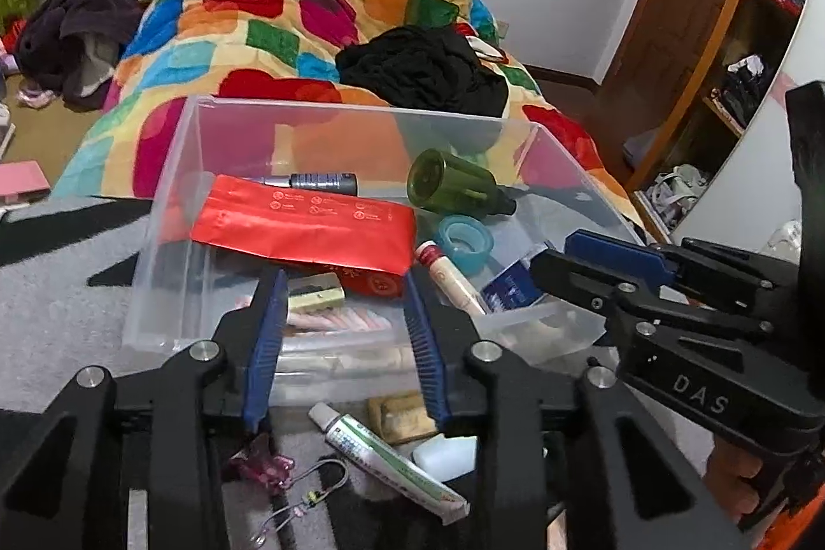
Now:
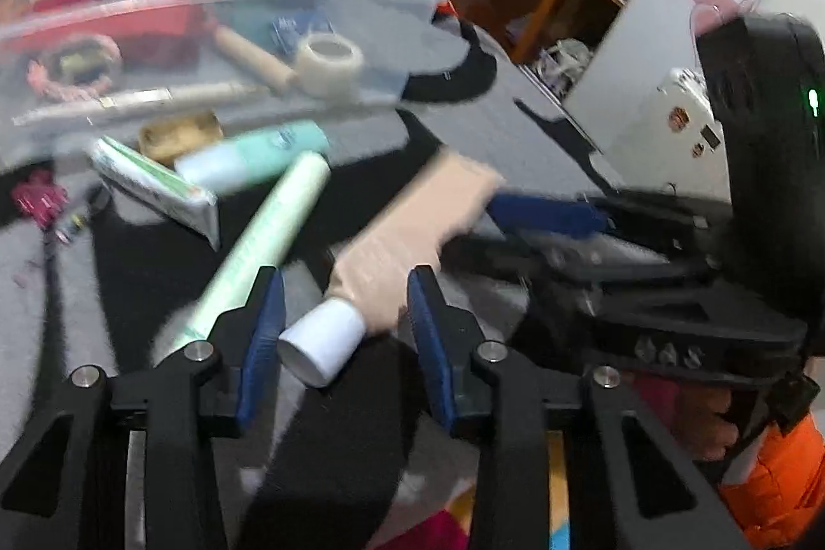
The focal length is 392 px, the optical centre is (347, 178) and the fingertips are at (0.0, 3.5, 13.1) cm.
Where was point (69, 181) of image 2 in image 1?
[292, 445]
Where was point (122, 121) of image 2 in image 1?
[347, 379]
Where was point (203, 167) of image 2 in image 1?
[445, 460]
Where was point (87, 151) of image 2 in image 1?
[316, 419]
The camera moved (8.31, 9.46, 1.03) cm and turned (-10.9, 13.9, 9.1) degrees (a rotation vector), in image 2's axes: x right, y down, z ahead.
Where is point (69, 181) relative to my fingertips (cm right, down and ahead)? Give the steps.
Match in image 1: (292, 445)
Lens distortion: too large to triangulate
Estimated depth ≈ 14.6 cm
Right of the camera ≈ -12.7 cm
Down from the camera ≈ 0.1 cm
From the fingertips = (right, down, depth) - fingertips = (-12.7, 0.1, 14.6) - (0.0, 3.5, 13.1) = (-12.7, -3.4, 1.5) cm
Is that point where the fingertips would close? no
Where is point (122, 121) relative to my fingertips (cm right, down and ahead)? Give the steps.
Match in image 1: (347, 379)
Lens distortion: too large to triangulate
Estimated depth ≈ 16.3 cm
Right of the camera ≈ -10.7 cm
Down from the camera ≈ -2.7 cm
From the fingertips = (right, down, depth) - fingertips = (-10.7, -2.7, 16.3) - (0.0, 3.5, 13.1) = (-10.7, -6.2, 3.2) cm
Is that point where the fingertips would close? no
